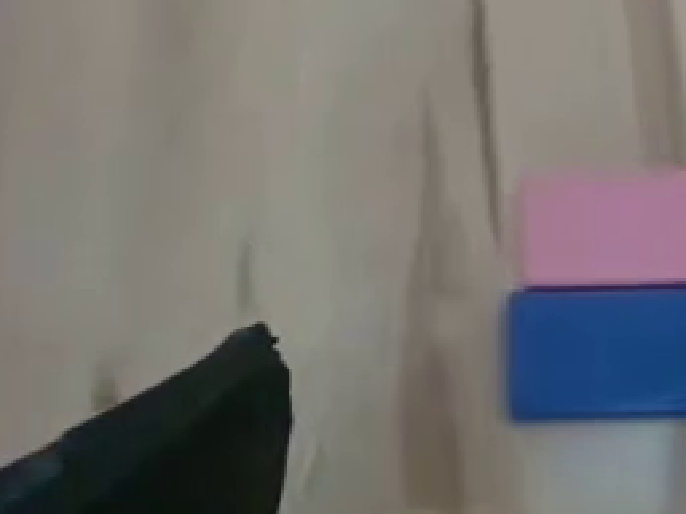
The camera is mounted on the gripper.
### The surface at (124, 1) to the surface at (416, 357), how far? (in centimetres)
11.1

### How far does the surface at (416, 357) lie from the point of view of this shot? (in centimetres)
18.2

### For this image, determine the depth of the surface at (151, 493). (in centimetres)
7.6

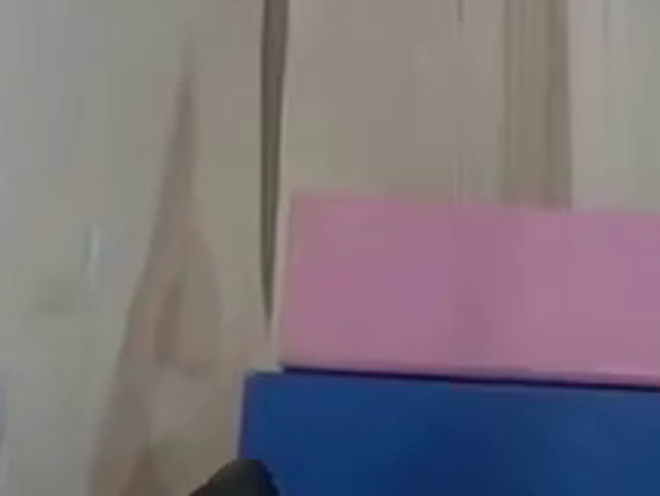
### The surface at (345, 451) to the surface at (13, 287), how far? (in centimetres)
5.6

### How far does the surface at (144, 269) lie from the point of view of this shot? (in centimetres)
15.0

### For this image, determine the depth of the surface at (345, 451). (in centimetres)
12.5

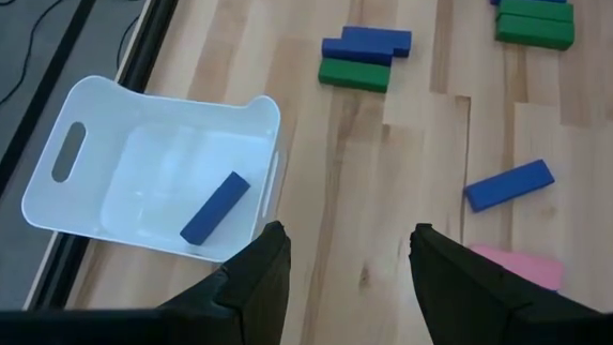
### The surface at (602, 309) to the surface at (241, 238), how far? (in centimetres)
32.1

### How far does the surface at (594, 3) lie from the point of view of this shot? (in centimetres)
37.2

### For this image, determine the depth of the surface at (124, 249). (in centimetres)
34.6

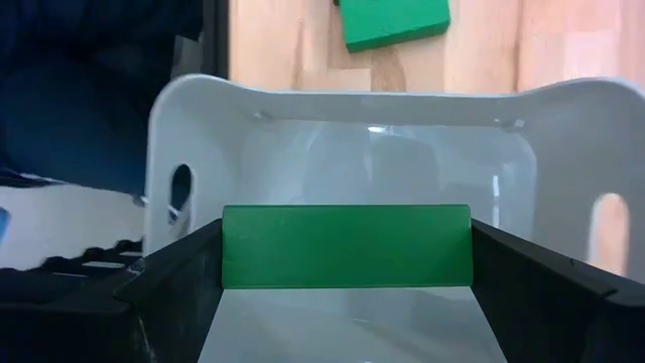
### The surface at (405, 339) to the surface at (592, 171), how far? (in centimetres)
13.2

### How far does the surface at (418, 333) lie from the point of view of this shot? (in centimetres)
19.4

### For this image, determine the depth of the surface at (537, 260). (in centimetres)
7.4

